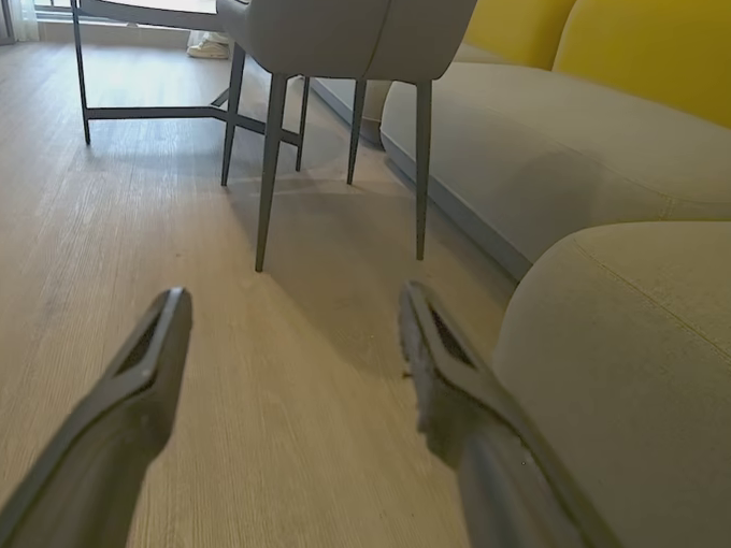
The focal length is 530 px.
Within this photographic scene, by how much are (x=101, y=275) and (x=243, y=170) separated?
2.174ft

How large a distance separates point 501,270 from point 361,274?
13.11 inches

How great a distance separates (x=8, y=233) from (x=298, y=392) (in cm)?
80.7

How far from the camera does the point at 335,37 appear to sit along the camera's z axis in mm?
914

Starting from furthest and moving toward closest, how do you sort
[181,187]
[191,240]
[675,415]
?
[181,187] → [191,240] → [675,415]

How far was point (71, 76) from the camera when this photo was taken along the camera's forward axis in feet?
7.558

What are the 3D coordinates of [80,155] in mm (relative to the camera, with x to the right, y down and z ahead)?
(-892, -371, 1529)

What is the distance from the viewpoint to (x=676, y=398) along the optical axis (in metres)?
0.501

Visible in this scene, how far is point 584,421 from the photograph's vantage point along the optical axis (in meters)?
0.598

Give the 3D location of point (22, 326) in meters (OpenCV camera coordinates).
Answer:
(-0.602, 0.093, 0.865)

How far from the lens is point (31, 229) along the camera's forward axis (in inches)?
44.36

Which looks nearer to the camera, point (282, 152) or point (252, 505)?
point (252, 505)

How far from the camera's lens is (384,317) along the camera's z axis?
3.381ft

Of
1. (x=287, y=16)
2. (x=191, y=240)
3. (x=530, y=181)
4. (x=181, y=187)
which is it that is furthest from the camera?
(x=181, y=187)

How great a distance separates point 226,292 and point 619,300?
70.8cm

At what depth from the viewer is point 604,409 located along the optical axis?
573mm

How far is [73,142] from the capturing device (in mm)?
1617

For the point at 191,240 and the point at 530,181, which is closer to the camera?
the point at 530,181

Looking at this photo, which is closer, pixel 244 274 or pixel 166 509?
pixel 166 509

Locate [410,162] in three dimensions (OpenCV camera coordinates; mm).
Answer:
(133, -343, 1604)

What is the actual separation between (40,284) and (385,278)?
702 mm

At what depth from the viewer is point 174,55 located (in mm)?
2981

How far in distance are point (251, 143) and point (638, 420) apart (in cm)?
153.7
